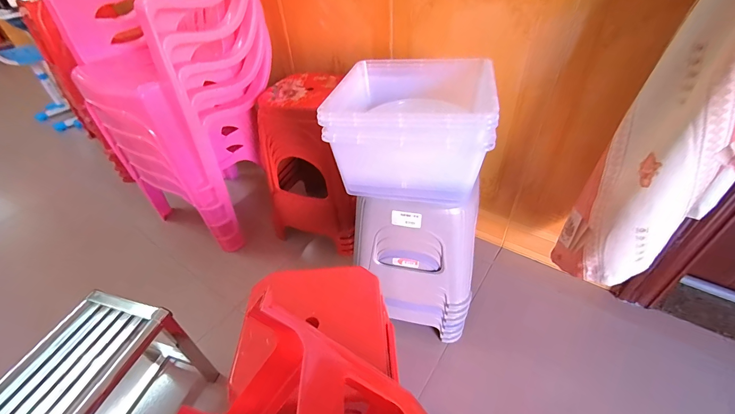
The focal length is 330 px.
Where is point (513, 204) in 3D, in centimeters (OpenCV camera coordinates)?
(46.2, -0.9, 104.4)

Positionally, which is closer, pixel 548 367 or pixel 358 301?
pixel 358 301

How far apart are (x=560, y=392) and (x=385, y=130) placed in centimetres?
72.7

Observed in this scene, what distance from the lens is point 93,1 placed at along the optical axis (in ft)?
3.401

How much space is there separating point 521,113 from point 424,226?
0.429 meters

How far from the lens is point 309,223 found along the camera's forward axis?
44.20 inches

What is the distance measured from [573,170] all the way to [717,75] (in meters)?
0.379

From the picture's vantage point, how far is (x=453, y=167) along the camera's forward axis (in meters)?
0.581

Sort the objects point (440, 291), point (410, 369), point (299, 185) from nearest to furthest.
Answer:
point (440, 291) < point (410, 369) < point (299, 185)

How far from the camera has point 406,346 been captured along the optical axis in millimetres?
939

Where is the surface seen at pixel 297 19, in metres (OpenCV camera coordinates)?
(-0.240, -0.643, 1.130)

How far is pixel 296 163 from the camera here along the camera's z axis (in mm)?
1310

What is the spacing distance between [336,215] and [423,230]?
1.538 ft

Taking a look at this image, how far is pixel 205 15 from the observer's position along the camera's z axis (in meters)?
1.073

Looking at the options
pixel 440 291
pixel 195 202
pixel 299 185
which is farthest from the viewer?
pixel 299 185

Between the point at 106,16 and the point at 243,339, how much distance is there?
3.855ft

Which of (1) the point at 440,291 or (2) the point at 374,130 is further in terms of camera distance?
(1) the point at 440,291

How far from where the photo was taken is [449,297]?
800 millimetres

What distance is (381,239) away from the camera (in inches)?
29.38

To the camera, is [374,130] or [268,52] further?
[268,52]

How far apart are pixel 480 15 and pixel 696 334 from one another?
3.510 ft

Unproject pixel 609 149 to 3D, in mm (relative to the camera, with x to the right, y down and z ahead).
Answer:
(499, -118, 681)

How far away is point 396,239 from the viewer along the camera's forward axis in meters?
0.731
